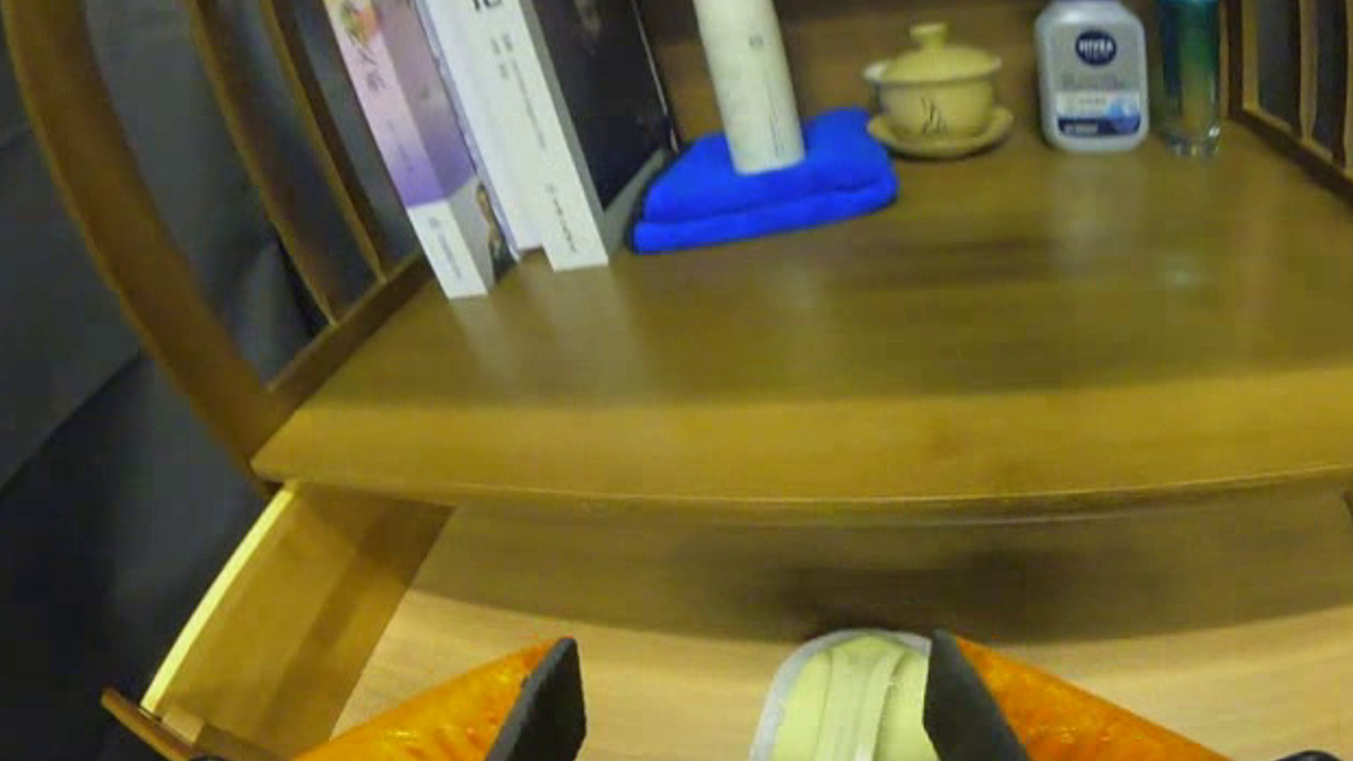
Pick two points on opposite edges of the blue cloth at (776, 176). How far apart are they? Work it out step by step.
Real span ≈ 13.0 cm
Edge pixels: (644, 203), (888, 155)
Apparent span = √((888 − 644)² + (203 − 155)²) = 249 px
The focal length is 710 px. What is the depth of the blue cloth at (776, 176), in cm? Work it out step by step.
Distance from the camera = focal length × real span ÷ apparent span = 710 × 13.0 ÷ 249 = 37.1 cm
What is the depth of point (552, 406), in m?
0.27
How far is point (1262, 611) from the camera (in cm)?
22.8
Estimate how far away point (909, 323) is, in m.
0.27
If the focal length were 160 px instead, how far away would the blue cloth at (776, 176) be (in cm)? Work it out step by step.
Distance from the camera = focal length × real span ÷ apparent span = 160 × 13.0 ÷ 249 = 8.4 cm
